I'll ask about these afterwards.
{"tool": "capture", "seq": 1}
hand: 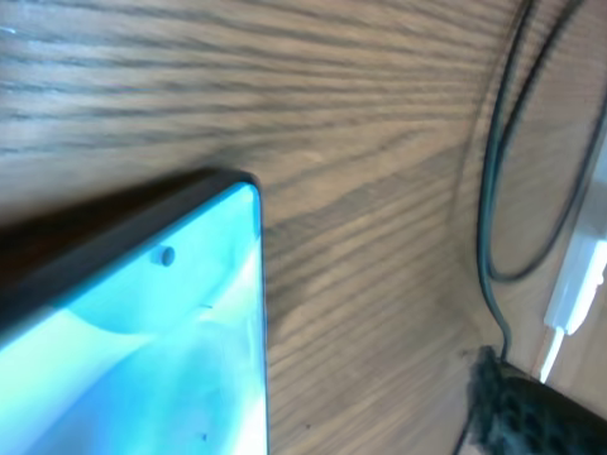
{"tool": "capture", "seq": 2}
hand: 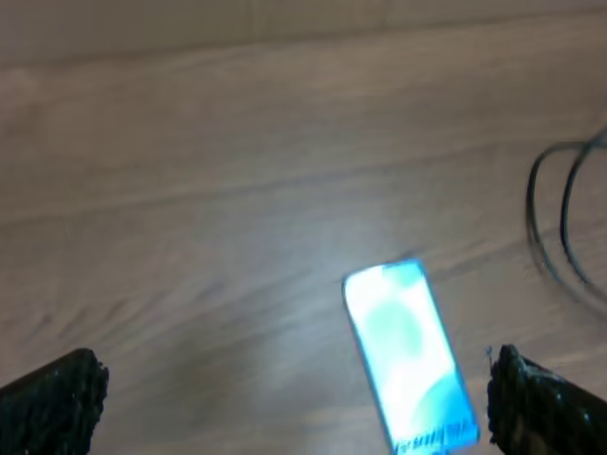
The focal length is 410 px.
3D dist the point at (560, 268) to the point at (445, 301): 12.3 centimetres
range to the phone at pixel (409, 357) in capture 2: 35.2 centimetres
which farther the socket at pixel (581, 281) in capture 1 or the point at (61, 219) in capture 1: the socket at pixel (581, 281) in capture 1
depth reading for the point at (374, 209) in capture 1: 14.8 centimetres
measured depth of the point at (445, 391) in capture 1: 27.2 centimetres
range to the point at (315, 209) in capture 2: 39.6 centimetres
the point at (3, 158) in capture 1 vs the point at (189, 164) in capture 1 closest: the point at (3, 158) in capture 1
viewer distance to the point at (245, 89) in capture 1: 9.6 centimetres
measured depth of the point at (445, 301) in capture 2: 37.8 centimetres
